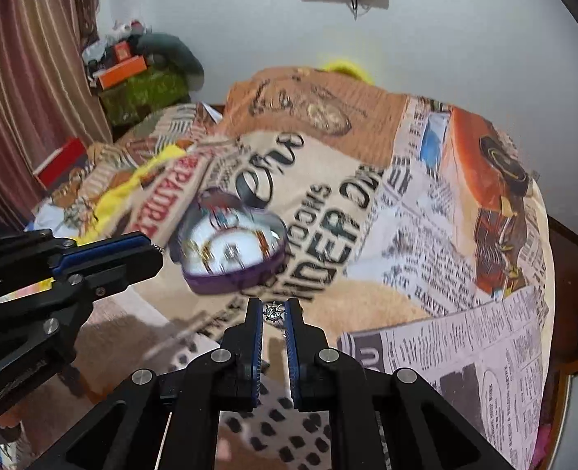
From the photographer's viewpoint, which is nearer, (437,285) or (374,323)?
(374,323)

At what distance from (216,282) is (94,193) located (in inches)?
27.67

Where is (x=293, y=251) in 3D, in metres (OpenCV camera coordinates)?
(0.005, 0.017, 0.254)

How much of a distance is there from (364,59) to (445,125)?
30.83 inches

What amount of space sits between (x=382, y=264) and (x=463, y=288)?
101mm

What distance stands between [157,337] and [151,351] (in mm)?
15

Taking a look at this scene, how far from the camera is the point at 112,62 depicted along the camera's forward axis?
909 millimetres

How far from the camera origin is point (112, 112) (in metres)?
1.214

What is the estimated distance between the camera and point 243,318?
181 mm

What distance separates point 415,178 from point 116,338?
1.312 feet

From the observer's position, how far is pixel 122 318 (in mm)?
182

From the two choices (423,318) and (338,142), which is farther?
(338,142)

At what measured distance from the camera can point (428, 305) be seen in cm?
19.5

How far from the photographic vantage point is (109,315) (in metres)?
0.179

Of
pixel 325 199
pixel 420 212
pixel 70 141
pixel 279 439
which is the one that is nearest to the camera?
pixel 279 439

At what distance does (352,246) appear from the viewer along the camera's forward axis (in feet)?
0.829

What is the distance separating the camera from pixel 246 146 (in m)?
0.410

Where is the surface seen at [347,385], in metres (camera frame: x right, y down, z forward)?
(0.018, 0.043, 0.062)

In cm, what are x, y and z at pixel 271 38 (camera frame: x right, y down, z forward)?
(-6.8, -104.7, 104.9)

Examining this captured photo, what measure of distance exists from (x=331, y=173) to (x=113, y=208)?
1.345 ft

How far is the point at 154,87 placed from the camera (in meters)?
1.171

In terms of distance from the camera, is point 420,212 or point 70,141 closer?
point 420,212

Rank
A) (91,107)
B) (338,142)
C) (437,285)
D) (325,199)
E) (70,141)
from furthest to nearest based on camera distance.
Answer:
(91,107), (70,141), (338,142), (325,199), (437,285)
